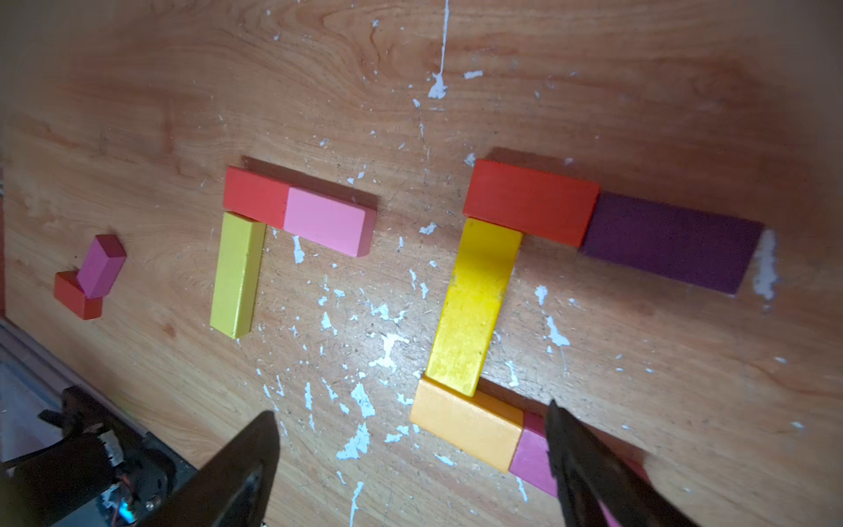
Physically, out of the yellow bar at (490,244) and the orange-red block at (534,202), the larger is the yellow bar.
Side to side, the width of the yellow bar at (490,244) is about three centimetres.
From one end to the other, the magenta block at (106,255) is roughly seven centimetres.
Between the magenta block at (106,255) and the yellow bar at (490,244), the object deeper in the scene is the magenta block.
